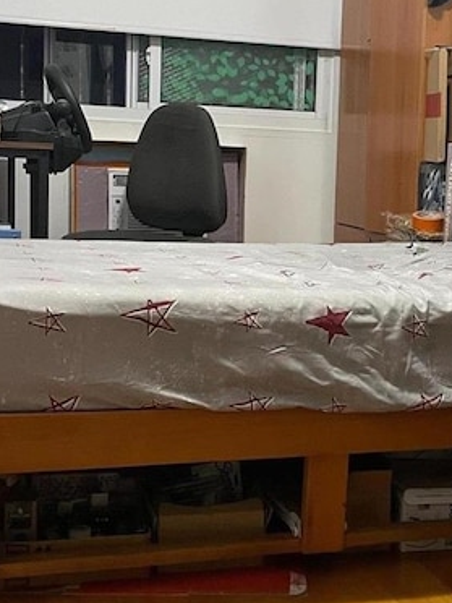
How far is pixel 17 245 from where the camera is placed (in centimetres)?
271

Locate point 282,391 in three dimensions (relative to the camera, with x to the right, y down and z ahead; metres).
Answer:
(0.10, 0.16, 1.89)

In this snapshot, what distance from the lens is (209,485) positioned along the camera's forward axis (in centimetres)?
210

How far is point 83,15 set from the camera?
4.36m

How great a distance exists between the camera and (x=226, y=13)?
177 inches

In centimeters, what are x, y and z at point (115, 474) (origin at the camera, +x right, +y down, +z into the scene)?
(-22, 35, 212)

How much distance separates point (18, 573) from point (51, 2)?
301 centimetres

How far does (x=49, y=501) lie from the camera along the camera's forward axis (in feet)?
6.58

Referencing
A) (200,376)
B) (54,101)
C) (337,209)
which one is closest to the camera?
(200,376)

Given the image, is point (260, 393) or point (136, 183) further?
point (136, 183)

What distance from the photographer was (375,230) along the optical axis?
4.22 metres

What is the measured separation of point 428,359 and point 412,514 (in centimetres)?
34

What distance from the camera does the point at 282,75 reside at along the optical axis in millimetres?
4727

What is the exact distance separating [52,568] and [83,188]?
2.76 meters

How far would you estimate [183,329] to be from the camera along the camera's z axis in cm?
184

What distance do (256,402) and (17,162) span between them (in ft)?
9.12

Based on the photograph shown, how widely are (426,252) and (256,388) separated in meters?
1.18

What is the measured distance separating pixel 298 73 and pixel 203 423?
316 centimetres

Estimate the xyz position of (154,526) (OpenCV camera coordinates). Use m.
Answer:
(-0.13, 0.41, 1.95)

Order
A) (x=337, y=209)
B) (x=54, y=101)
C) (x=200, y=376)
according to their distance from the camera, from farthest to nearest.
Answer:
(x=337, y=209), (x=54, y=101), (x=200, y=376)

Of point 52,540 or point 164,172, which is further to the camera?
point 164,172

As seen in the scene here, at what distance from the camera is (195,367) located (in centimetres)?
185

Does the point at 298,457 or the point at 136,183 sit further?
the point at 136,183
